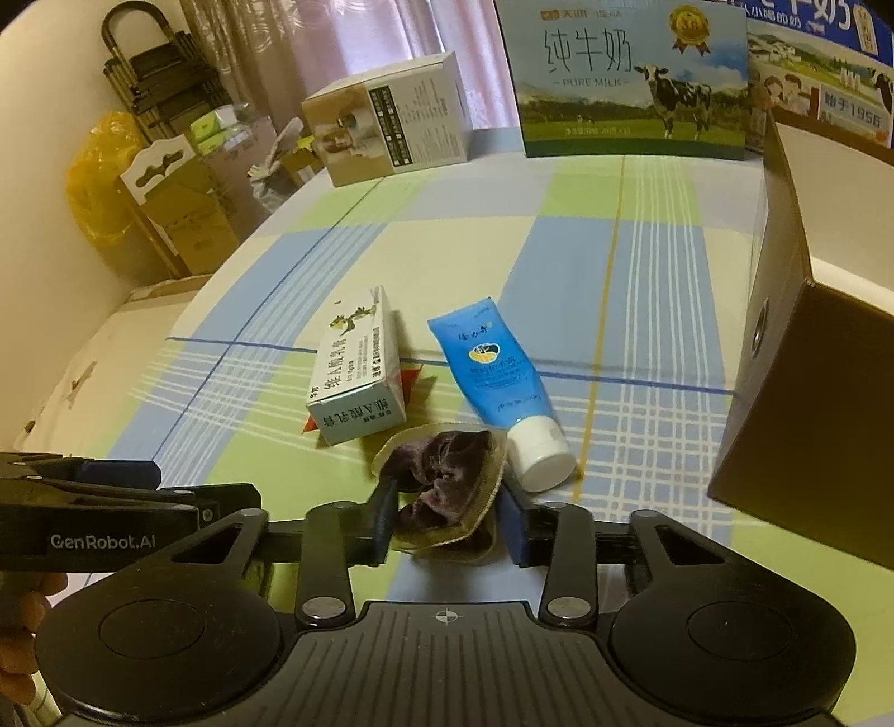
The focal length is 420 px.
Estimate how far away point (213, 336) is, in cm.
34.6
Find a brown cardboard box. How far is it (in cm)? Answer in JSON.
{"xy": [184, 203], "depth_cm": 91.7}
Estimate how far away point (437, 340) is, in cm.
26.8
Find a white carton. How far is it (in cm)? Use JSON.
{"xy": [355, 395], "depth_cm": 17.8}
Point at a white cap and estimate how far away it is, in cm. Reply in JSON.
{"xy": [541, 460], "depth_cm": 17.0}
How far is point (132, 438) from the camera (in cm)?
28.6
